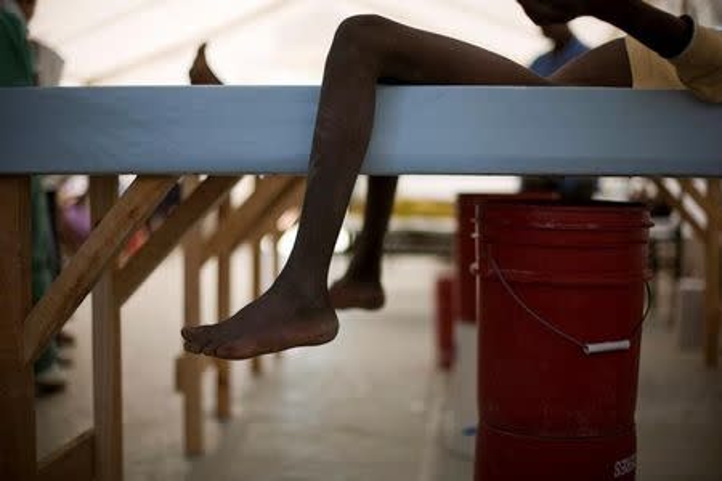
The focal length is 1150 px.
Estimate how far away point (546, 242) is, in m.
1.883
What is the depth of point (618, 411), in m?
1.920
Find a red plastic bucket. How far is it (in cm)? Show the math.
Position in the image: (560, 316)
Edge pixels: (554, 436), (567, 206)
Span in pixels = √((567 − 554)² + (436 − 206)²) = 230 px
Actual span ≈ 38.2 cm
Distance = focal length × actual span / span in pixels = 1150 × 38.2 / 230 = 191.0 cm
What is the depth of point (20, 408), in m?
1.934
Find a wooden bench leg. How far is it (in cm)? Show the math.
Position in the image: (193, 318)
Edge pixels: (190, 177), (193, 452)
Span in pixels = √((193 − 190)² + (452 − 177)²) = 275 px
Actual span ≈ 63.4 cm
Distance = focal length × actual span / span in pixels = 1150 × 63.4 / 275 = 265.1 cm
